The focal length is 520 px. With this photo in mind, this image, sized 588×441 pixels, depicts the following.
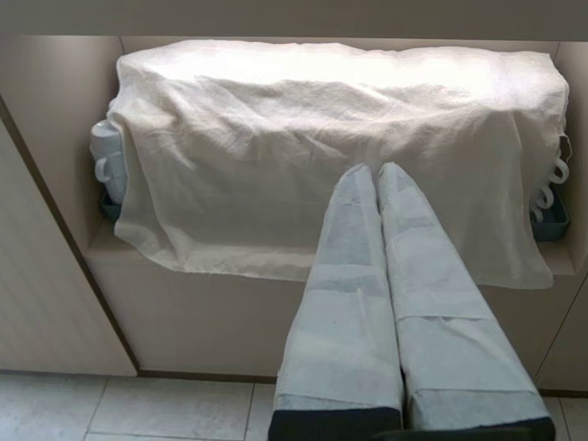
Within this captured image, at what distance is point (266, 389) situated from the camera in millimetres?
1139

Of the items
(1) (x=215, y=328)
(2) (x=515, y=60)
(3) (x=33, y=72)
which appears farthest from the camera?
(1) (x=215, y=328)

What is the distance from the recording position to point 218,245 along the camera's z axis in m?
0.89

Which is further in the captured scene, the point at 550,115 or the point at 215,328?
the point at 215,328

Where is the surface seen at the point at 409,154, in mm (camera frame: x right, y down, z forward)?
(178, -101, 785)

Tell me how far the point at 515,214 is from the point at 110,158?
650 millimetres

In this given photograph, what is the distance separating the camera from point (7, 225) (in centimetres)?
85.0

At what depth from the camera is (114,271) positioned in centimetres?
92.8

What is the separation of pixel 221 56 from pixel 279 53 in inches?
4.01

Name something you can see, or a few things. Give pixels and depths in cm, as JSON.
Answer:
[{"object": "blue-grey tray", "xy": [549, 223], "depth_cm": 82.9}]

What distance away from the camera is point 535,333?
91.7 centimetres

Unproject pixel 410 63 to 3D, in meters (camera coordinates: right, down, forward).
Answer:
(0.200, -0.269, 0.870)

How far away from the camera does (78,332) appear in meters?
1.05

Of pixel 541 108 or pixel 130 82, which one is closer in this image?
pixel 541 108

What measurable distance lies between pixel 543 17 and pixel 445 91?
28.5 centimetres

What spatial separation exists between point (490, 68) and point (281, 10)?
0.45 meters

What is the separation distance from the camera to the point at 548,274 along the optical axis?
799 millimetres

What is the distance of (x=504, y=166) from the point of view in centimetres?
76.5
